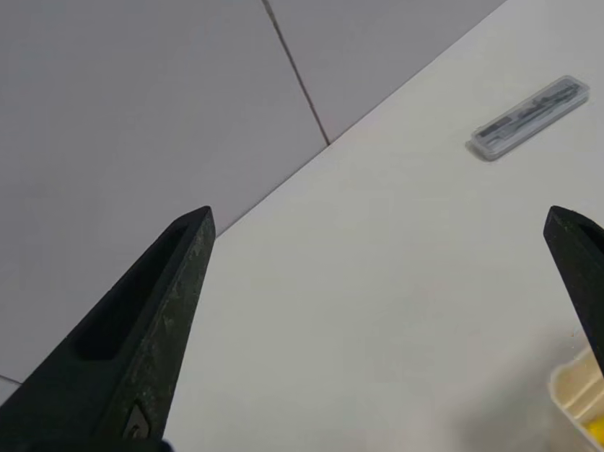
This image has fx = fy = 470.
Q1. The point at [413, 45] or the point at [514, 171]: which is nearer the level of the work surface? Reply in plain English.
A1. It's the point at [514, 171].

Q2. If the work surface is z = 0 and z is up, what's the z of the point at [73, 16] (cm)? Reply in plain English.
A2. Its height is 25.6 cm.

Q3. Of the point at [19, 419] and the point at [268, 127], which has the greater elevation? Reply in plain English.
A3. The point at [19, 419] is higher.

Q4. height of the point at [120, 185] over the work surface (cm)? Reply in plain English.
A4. Its height is 12.5 cm.

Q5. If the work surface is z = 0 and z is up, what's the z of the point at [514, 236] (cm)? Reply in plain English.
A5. It's 0.0 cm up.

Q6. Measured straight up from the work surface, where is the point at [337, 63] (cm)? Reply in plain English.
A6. It's 8.4 cm up.

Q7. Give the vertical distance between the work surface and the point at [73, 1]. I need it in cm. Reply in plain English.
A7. It's 26.4 cm up.

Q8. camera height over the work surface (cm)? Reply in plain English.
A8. It's 36.5 cm up.

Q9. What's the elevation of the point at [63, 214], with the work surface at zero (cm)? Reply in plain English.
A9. It's 13.7 cm up.

